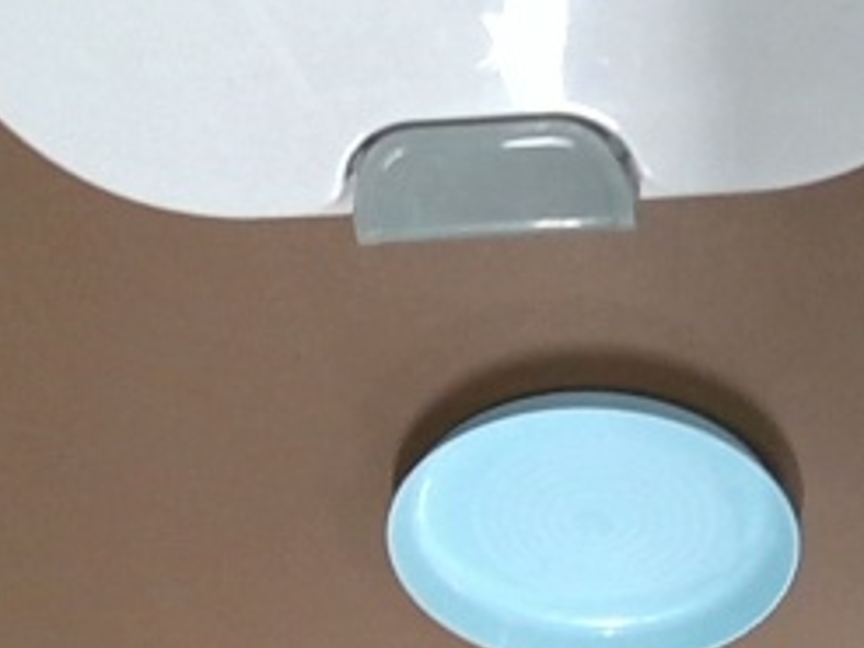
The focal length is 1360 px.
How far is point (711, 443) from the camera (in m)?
0.57
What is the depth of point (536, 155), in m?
0.30
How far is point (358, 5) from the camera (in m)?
0.28
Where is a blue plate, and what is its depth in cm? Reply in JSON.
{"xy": [585, 530], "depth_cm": 63.4}
